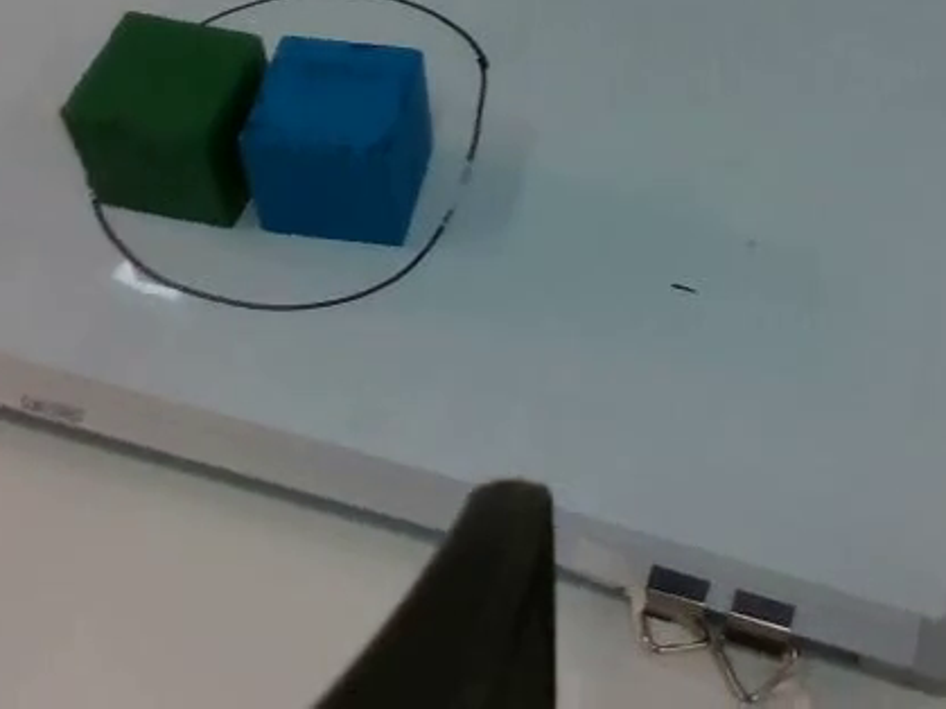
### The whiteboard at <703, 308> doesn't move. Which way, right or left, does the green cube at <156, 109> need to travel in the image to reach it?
right

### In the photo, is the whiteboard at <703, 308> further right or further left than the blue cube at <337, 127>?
right

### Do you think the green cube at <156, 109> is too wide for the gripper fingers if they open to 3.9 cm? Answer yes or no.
yes

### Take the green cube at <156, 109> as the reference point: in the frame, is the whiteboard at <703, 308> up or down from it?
down

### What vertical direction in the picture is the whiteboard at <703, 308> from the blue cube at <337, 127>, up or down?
down

